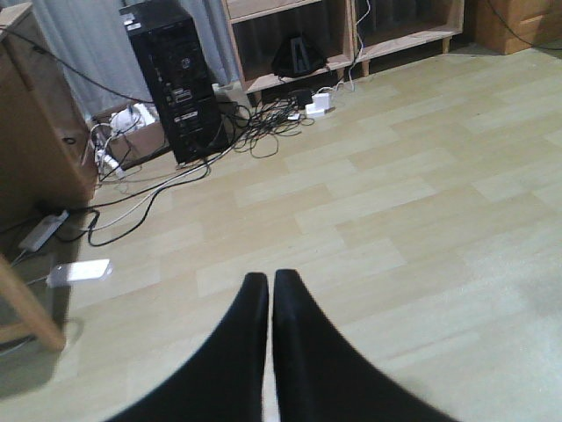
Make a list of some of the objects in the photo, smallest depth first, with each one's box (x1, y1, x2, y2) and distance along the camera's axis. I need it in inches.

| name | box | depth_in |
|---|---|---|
| black computer tower | [120, 0, 228, 164] | 65.0 |
| brown wooden cabinet | [0, 3, 96, 226] | 68.3 |
| white power strip | [18, 210, 68, 252] | 68.6 |
| white power adapter | [313, 93, 331, 111] | 82.3 |
| brown wooden cabinet | [474, 0, 562, 54] | 85.0 |
| gray curtain | [32, 0, 238, 117] | 88.8 |
| wooden shelf | [223, 0, 355, 93] | 95.3 |
| wooden shelf | [354, 0, 464, 76] | 98.6 |

